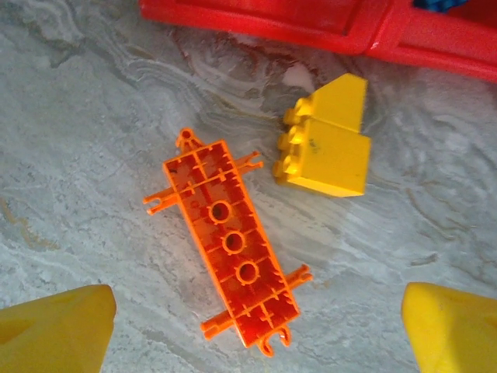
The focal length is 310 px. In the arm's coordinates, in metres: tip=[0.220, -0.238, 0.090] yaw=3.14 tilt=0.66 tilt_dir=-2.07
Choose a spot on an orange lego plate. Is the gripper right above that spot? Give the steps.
Orange lego plate: pixel (229, 249)
Spot straight below the gripper: (218, 275)
Offset right in the picture: about 0.006 m
Offset up in the picture: about 0.012 m
Picture right, in the arm's axes = (cos(yaw), sin(yaw)) = (cos(3.14), sin(3.14)) = (-1.000, 0.002)
Picture up, in the arm's axes = (-sin(yaw), cos(yaw)) = (-0.002, -1.000)
Move = offset right * picture right + offset up * picture up = 0.006 * (-1.000, 0.002) + 0.012 * (-0.002, -1.000) = (-0.006, -0.012) m
Target = tip + move = (0.220, -0.238) + (-0.006, -0.012) = (0.214, -0.250) m
Distance to move = sqrt((-0.006)^2 + (-0.012)^2) = 0.013 m
Lined up (within 0.02 m)? 0.013 < 0.02, so yes
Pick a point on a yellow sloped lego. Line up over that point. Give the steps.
Yellow sloped lego: pixel (326, 144)
Spot straight below the gripper: (218, 275)
Offset right in the picture: about 0.054 m
Offset up in the picture: about 0.064 m
Picture right, in the arm's axes = (cos(yaw), sin(yaw)) = (cos(3.14), sin(3.14)) = (-1.000, 0.002)
Picture up, in the arm's axes = (-sin(yaw), cos(yaw)) = (-0.002, -1.000)
Move = offset right * picture right + offset up * picture up = 0.054 * (-1.000, 0.002) + 0.064 * (-0.002, -1.000) = (-0.054, -0.064) m
Target = tip + move = (0.220, -0.238) + (-0.054, -0.064) = (0.166, -0.302) m
Distance to move = sqrt((-0.054)^2 + (-0.064)^2) = 0.084 m
Lined up already (within 0.02 m)? 0.084 >= 0.02, so no
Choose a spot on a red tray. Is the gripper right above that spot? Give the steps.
Red tray: pixel (311, 23)
Spot straight below the gripper: (218, 275)
Offset right in the picture: about 0.045 m
Offset up in the picture: about 0.126 m
Picture right, in the arm's axes = (cos(yaw), sin(yaw)) = (cos(3.14), sin(3.14)) = (-1.000, 0.002)
Picture up, in the arm's axes = (-sin(yaw), cos(yaw)) = (-0.002, -1.000)
Move = offset right * picture right + offset up * picture up = 0.045 * (-1.000, 0.002) + 0.126 * (-0.002, -1.000) = (-0.045, -0.126) m
Target = tip + move = (0.220, -0.238) + (-0.045, -0.126) = (0.175, -0.364) m
Distance to move = sqrt((-0.045)^2 + (-0.126)^2) = 0.134 m
Lined up (within 0.02 m)? 0.134 >= 0.02, so no
